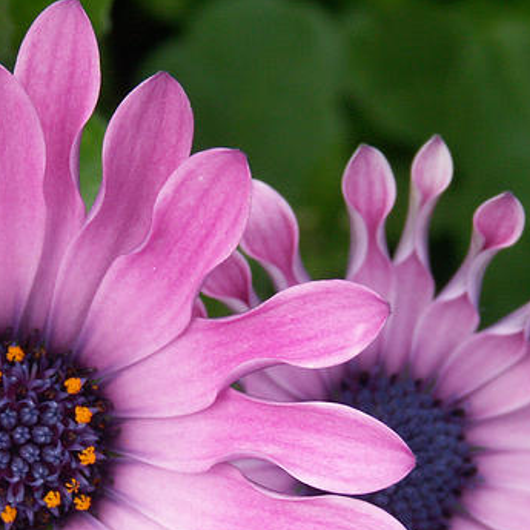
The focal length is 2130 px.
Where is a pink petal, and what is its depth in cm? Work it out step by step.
Pixel: (62, 123)
Endpoints: (43, 320), (65, 0)
Span in the image = √((65 - 43)² + (320 - 0)²) = 321 px
Actual span ≈ 2.3 cm
Depth = focal length · actual span / span in the image = 2130 · 2.3 / 321 = 15.3 cm
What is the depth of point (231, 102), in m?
0.24
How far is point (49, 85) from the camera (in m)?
0.15
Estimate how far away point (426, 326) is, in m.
0.17
